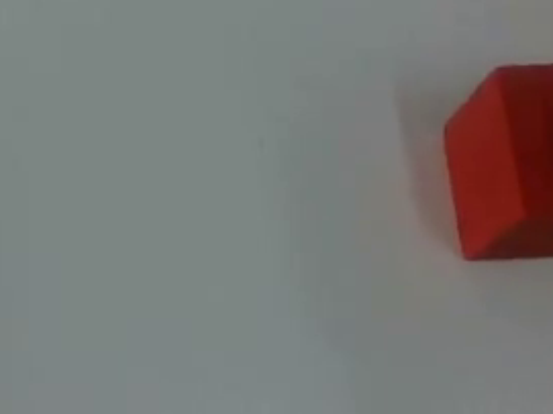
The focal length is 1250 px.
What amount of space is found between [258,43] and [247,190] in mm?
56

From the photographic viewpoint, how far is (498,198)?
1.315ft

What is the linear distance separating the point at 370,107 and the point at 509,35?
6.2 centimetres

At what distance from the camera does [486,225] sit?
410mm

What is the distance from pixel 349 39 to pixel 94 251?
0.123 metres

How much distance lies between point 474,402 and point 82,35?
0.588 feet

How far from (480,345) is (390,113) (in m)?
0.086

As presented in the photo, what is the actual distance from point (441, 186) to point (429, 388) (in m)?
0.072

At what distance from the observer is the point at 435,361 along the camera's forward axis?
16.30 inches

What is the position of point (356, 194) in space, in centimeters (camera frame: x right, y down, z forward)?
(2.7, -0.4, 43.0)

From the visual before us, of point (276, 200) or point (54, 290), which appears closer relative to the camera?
point (54, 290)

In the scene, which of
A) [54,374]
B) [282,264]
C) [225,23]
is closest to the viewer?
[54,374]

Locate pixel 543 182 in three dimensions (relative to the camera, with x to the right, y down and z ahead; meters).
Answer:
(0.079, -0.007, 0.389)

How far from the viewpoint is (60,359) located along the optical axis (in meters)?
0.385

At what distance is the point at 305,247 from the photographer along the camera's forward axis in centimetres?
41.9

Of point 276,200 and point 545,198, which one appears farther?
point 276,200

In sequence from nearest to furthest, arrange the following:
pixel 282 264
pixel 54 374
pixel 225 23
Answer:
pixel 54 374
pixel 282 264
pixel 225 23

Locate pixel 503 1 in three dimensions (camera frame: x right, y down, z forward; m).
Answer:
(0.081, -0.075, 0.472)

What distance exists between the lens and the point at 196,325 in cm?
40.0

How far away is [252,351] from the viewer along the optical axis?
1.315 ft

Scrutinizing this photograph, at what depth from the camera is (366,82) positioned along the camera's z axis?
0.447 metres

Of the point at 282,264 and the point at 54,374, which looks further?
the point at 282,264

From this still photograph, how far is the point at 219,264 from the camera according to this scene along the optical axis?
40.9 centimetres
